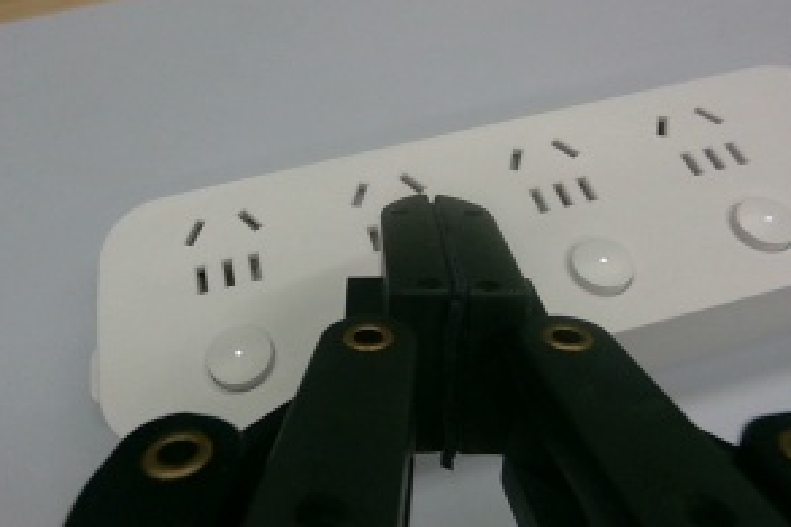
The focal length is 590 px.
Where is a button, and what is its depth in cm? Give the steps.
Location: (238, 352)
Opposite edges: (206, 359), (271, 359)
Size in the image = 271 − 206 = 65 px
True size ≈ 1.4 cm
Depth = focal length × true size / size in the image = 590 × 1.4 / 65 = 12.7 cm
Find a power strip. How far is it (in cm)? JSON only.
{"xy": [711, 209], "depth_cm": 14.4}
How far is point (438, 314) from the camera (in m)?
0.084
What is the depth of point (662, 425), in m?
0.062
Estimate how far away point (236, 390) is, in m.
0.122
